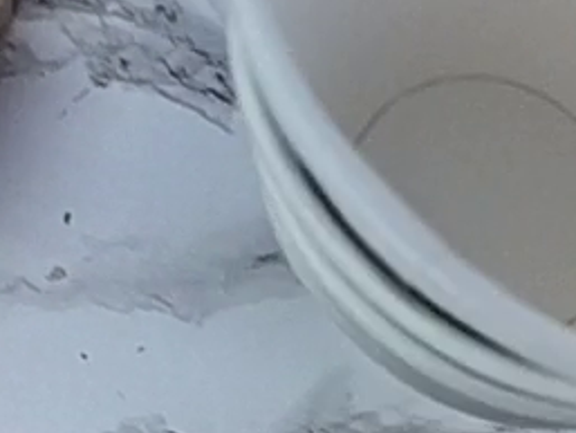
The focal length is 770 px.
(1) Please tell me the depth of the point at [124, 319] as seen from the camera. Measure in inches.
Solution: The distance from the camera to the point at [124, 319] is 8.5 in.
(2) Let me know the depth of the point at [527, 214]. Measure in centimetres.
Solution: Seen from the camera, the point at [527, 214] lies at a depth of 15.7 cm.
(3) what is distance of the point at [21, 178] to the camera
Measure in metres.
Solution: The z-distance from the camera to the point at [21, 178] is 0.229 m.
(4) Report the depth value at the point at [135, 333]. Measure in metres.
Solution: The point at [135, 333] sits 0.216 m from the camera.
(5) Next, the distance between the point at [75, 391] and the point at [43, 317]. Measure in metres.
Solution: The distance of the point at [75, 391] from the point at [43, 317] is about 0.024 m.
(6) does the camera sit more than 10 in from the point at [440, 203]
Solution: nope
